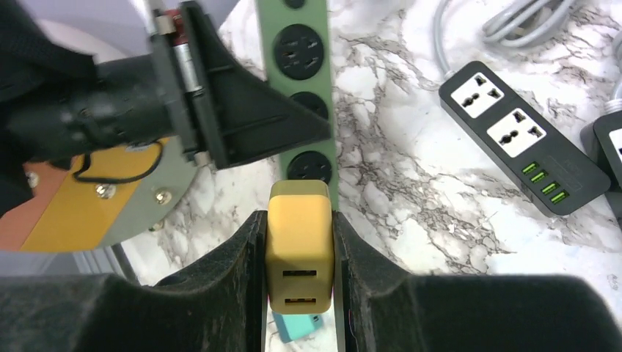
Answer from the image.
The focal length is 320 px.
The black power strip seen at column 554, row 172, compared to the yellow plug seen at column 298, row 241, appears on the right side in the image.
toward the yellow plug seen at column 298, row 241, the camera-relative depth direction for the black power strip seen at column 554, row 172: closer
Sliding the black power strip seen at column 554, row 172 over to the yellow plug seen at column 298, row 241 would move it in the image in this vertical direction: down.
